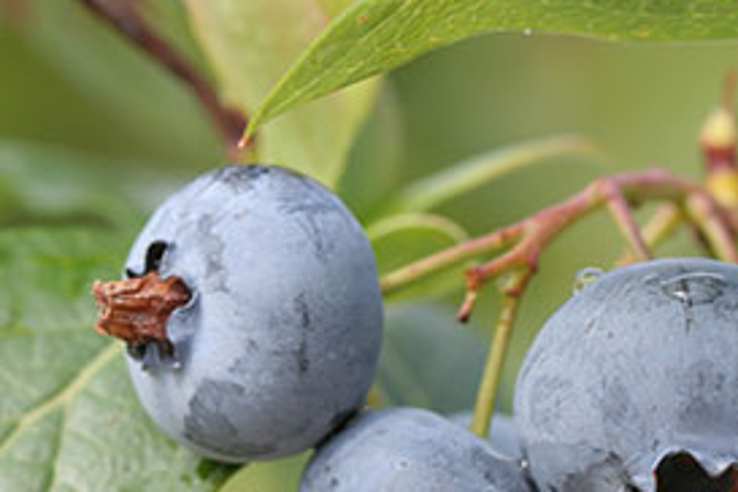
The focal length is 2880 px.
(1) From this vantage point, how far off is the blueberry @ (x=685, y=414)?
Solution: 133 millimeters
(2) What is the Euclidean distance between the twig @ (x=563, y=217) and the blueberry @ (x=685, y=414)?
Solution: 20 millimeters
